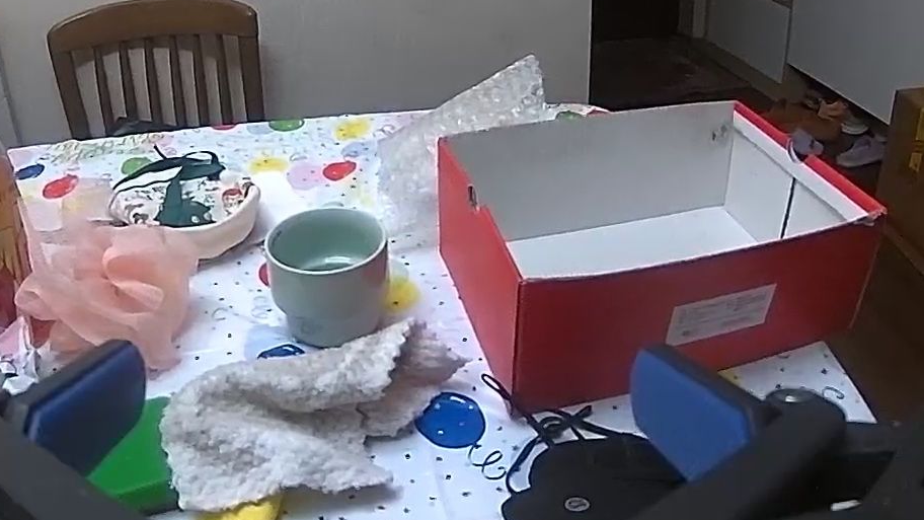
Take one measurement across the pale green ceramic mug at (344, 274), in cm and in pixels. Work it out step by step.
True span ≈ 8.0 cm
Edge pixels: (269, 285), (387, 269)
Span in the image = √((387 - 269)² + (285 - 269)²) = 119 px
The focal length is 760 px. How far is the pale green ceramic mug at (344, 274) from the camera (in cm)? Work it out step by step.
Distance from the camera = focal length · true span / span in the image = 760 · 8.0 / 119 = 51.1 cm
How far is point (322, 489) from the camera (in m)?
0.390
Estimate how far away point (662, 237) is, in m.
0.625
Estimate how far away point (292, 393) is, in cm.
42.3
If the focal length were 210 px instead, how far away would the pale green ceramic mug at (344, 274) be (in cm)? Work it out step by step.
Distance from the camera = focal length · true span / span in the image = 210 · 8.0 / 119 = 14.1 cm
